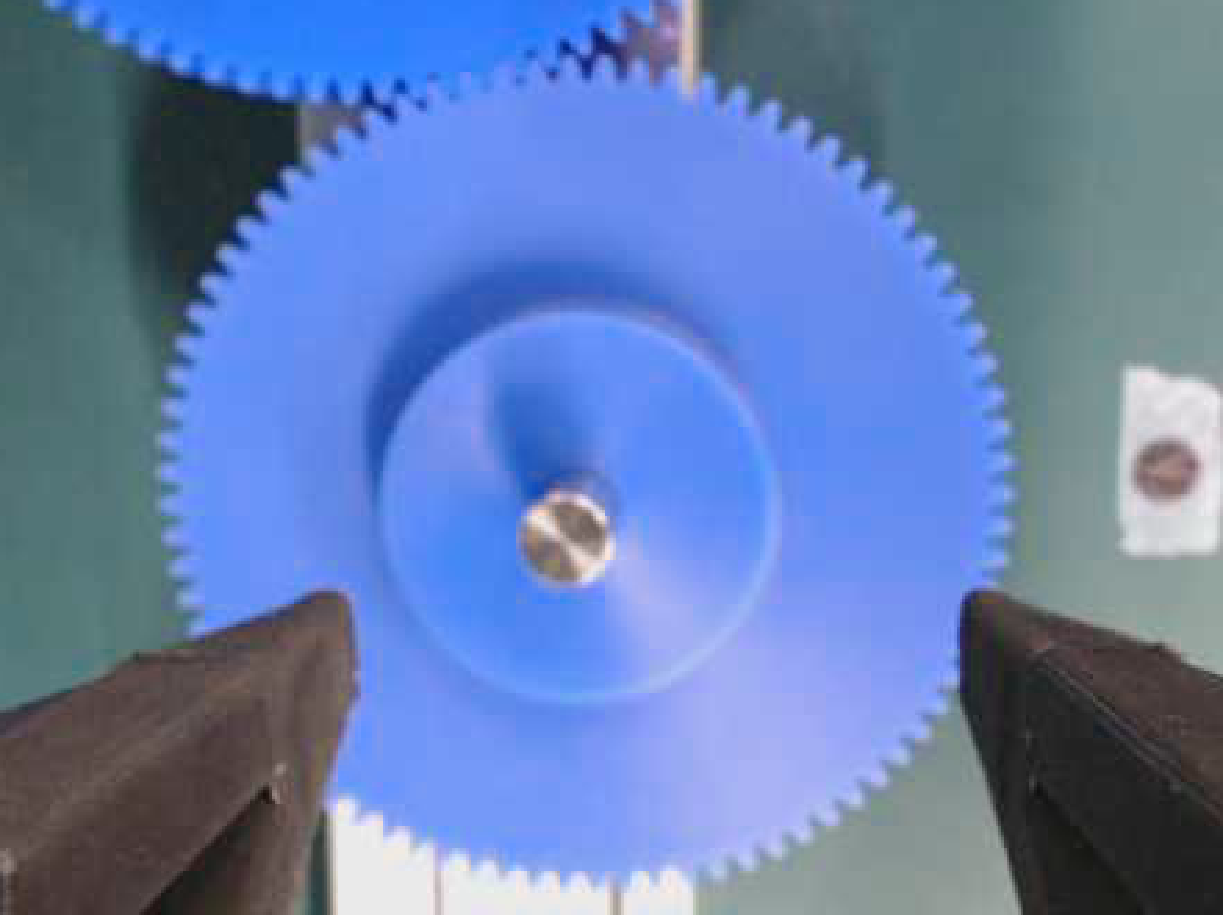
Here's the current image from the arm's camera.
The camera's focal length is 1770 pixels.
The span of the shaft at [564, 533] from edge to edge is 13 mm.
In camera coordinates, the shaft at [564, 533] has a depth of 236 mm.
